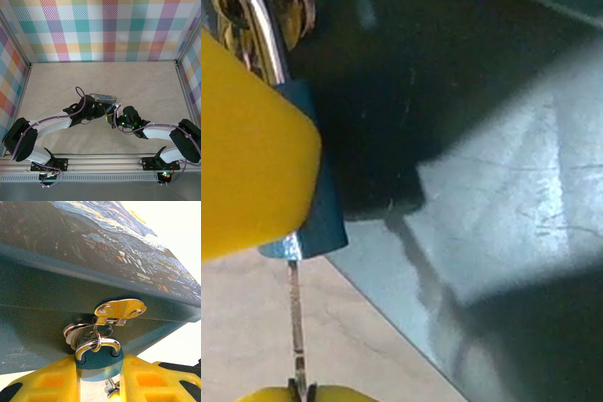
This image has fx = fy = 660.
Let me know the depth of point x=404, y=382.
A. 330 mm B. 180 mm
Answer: B
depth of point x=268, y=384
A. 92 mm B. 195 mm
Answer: B
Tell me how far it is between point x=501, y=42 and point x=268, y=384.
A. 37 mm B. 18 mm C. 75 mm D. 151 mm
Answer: D
